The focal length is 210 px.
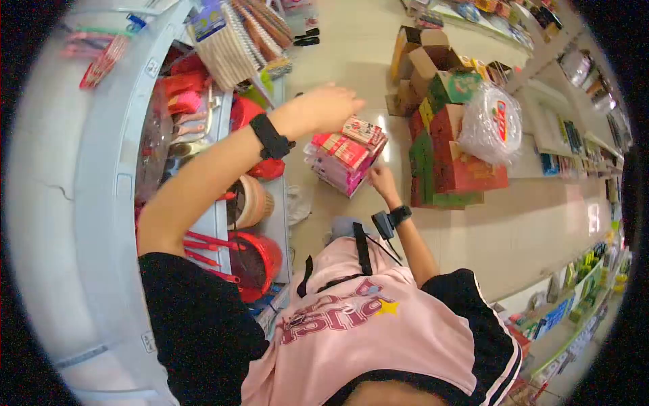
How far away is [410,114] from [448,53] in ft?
1.650

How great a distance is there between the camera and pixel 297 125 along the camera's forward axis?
23.4cm

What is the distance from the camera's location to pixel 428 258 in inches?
15.54

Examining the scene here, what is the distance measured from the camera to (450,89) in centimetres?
73.5

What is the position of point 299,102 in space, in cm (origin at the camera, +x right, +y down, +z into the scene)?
(-2.8, -11.9, 23.7)

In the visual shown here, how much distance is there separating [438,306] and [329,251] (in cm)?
39.3

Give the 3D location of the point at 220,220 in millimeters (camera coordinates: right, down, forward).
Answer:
(-307, 66, 574)

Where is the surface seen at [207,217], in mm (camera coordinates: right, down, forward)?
(-334, 54, 539)

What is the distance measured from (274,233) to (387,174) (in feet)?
2.776

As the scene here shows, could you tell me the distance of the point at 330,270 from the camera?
1.495 ft

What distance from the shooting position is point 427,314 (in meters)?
0.212

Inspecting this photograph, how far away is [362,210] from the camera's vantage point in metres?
1.254

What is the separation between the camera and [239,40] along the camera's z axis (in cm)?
43.7

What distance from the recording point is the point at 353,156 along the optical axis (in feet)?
2.925

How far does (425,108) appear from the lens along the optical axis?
1.013 m
